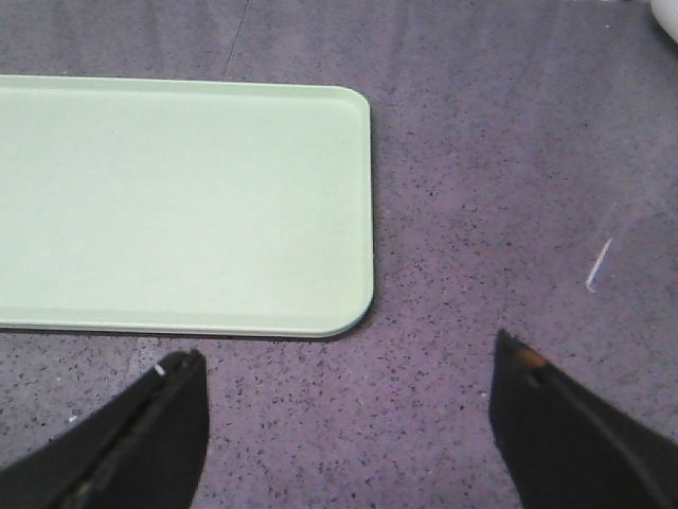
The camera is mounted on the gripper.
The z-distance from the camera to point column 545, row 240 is 14.3in.
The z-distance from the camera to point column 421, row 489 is 9.9in.
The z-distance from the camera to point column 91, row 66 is 20.3in.
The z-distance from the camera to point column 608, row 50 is 21.5in.
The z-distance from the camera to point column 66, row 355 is 11.8in.
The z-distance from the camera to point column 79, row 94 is 18.7in.
